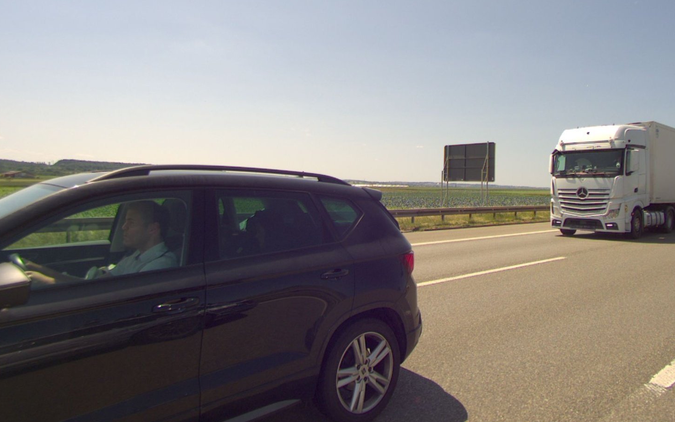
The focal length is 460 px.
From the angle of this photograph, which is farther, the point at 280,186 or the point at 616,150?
the point at 616,150

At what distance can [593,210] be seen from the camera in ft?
50.0

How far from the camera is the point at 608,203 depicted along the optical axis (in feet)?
48.8

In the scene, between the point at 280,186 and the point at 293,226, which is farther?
the point at 293,226

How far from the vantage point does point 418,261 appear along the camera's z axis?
31.7ft

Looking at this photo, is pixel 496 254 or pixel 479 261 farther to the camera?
pixel 496 254

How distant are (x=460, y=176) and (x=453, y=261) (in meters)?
16.8

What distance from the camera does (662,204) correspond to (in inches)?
695

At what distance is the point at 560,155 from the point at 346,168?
15354 mm

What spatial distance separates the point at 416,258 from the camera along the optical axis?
10135 millimetres

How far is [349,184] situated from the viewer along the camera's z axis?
3.11 metres

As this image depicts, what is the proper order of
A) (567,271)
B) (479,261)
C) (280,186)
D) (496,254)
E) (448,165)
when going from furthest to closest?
(448,165)
(496,254)
(479,261)
(567,271)
(280,186)

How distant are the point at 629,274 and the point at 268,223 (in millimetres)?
7802

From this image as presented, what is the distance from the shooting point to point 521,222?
21433mm

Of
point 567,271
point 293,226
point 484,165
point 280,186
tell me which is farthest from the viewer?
point 484,165

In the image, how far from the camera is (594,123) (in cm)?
1571

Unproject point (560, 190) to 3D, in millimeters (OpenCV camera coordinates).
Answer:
(7969, -712, 16167)

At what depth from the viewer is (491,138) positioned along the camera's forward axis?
78.0 ft

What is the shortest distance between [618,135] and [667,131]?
3.56m

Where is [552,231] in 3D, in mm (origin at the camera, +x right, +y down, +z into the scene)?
(8119, 743, 17147)

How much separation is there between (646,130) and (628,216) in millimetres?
3223

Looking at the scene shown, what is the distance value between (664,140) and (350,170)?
1789 cm

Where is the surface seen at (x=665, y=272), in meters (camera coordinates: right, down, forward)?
(6.05, 1.09, 8.37)
